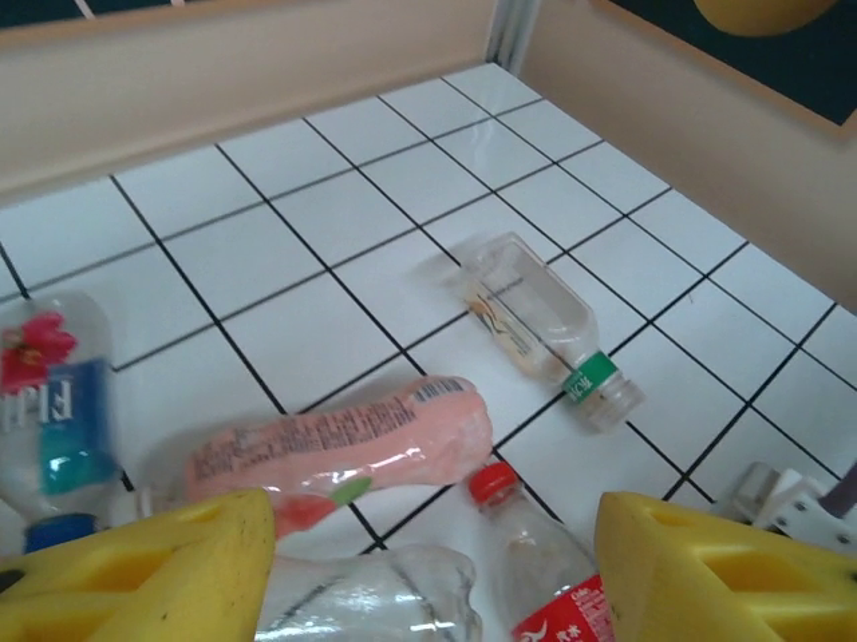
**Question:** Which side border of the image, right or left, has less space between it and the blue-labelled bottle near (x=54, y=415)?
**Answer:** Left.

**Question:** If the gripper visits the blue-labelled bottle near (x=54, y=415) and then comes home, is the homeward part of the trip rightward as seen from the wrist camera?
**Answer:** Yes.

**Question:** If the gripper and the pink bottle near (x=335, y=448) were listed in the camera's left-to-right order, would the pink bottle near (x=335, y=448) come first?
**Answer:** Yes.

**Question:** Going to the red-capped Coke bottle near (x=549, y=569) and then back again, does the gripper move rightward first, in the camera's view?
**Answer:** Yes.

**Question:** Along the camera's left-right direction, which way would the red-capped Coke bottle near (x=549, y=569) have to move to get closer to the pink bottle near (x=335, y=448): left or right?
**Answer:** Left.

